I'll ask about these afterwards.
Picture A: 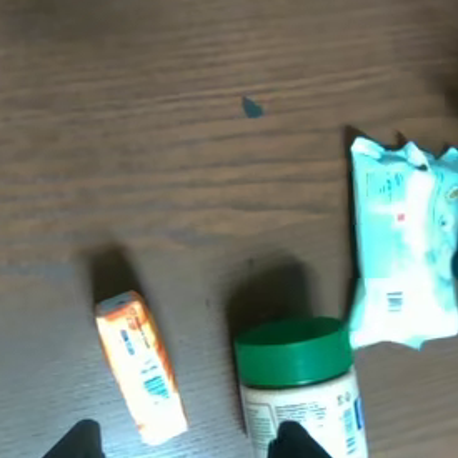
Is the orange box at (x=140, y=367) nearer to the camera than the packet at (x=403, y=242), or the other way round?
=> The orange box.
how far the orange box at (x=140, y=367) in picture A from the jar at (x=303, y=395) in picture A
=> 3.4 inches.
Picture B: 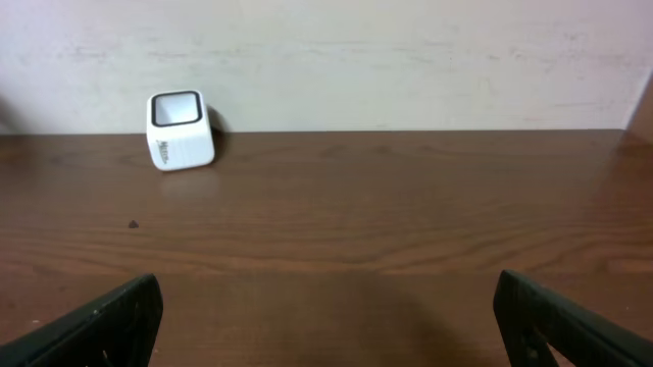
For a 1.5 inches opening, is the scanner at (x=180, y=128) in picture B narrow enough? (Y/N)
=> N.
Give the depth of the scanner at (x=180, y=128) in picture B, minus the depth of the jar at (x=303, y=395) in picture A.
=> 7.6 inches.
